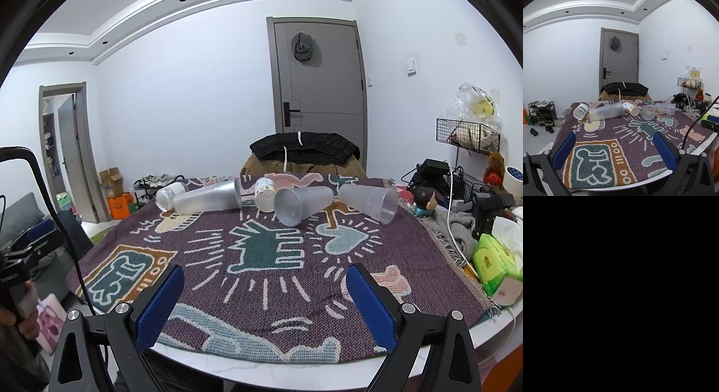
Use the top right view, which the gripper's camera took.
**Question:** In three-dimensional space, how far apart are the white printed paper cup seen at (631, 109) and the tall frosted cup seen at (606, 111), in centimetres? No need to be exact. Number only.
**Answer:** 14

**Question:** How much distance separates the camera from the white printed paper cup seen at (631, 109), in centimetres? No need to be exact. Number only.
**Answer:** 54

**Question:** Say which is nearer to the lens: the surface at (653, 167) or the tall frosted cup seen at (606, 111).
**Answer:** surface at (653, 167)

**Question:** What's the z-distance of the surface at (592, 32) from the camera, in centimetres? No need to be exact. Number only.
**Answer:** 155

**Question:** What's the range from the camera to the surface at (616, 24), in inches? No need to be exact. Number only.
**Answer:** 65

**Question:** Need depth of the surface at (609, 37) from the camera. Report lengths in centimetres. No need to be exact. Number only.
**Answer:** 169

